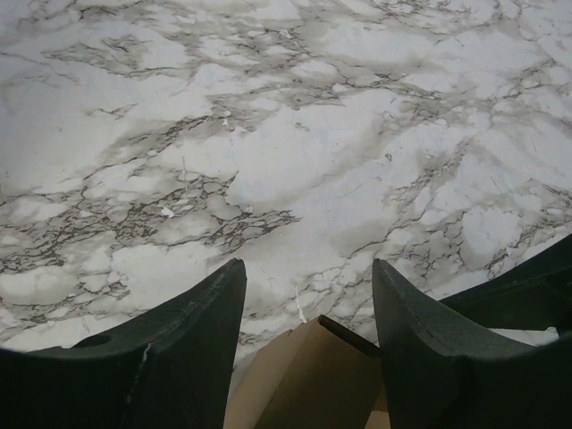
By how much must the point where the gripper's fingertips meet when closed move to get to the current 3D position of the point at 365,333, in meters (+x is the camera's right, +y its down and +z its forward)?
(0.047, 0.062, 0.115)

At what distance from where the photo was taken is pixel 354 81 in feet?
1.17

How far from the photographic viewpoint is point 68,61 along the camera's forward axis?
30.2 cm

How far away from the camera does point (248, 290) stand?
0.26 m

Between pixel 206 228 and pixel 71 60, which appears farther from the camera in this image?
pixel 71 60

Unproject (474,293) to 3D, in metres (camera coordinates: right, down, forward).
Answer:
(0.092, 0.039, 0.180)

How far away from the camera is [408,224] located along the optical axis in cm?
30.7

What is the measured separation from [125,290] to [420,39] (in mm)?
370

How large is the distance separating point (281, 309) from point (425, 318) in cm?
18.2

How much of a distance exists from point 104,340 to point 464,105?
0.39 metres

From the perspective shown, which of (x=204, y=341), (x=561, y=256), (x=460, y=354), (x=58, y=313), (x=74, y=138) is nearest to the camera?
(x=460, y=354)

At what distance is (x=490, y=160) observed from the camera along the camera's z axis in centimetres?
35.4

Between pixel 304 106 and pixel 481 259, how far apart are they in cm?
19.8

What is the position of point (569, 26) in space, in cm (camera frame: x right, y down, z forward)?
(38.2, -25.4, 48.3)

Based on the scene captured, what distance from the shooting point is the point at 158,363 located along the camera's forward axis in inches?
2.85

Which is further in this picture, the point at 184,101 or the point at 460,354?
the point at 184,101

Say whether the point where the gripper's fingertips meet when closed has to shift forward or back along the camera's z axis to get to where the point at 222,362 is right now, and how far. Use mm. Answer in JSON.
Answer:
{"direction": "back", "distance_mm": 32}

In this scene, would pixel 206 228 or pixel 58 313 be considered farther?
pixel 206 228

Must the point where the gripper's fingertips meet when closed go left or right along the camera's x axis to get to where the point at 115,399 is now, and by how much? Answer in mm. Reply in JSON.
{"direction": "left", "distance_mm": 33}

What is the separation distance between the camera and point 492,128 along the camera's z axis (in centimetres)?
37.3

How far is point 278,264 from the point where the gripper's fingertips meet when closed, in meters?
0.12

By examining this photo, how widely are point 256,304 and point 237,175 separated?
3.78 inches

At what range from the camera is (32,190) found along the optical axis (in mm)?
259

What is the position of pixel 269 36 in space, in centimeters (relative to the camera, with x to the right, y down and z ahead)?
(-1.4, -16.1, 35.5)

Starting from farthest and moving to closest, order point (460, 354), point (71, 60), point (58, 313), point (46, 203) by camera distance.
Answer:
point (71, 60) > point (46, 203) > point (58, 313) > point (460, 354)

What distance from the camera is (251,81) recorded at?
330 millimetres
